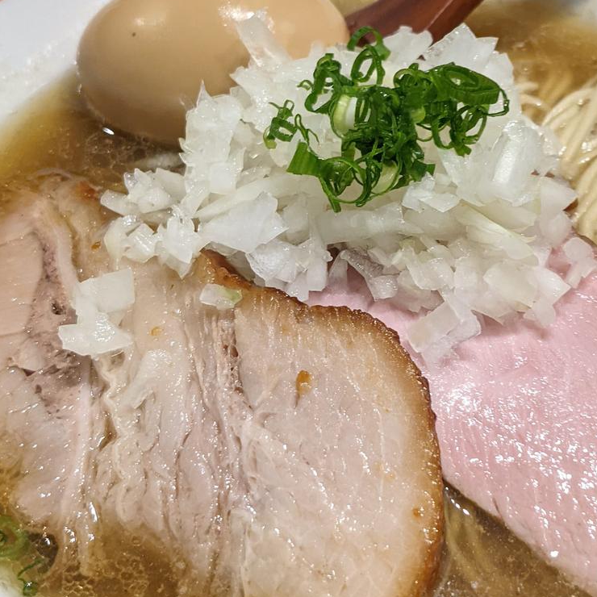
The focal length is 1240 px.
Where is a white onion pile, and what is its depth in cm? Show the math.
Location: (384, 240)
Opposite edges: (127, 173), (586, 244)
Size in the image = √((586 − 127)² + (244 − 173)²) = 464 px
Physical size ≈ 8.6 cm
Depth = focal length × physical size ÷ size in the image = 1240 × 8.6 ÷ 464 = 23.0 cm
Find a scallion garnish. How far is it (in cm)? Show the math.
Location: (384, 121)
Opposite edges: (268, 145), (506, 93)
Size in the image = √((506 − 268)² + (145 − 93)²) = 244 px
Physical size ≈ 4.4 cm
Depth = focal length × physical size ÷ size in the image = 1240 × 4.4 ÷ 244 = 22.4 cm
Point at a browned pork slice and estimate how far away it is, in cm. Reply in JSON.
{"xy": [204, 432], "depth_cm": 22.0}
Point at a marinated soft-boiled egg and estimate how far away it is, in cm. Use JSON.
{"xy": [189, 41], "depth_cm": 26.0}
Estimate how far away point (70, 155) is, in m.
0.28
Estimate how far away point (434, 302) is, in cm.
23.2
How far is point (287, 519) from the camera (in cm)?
21.1
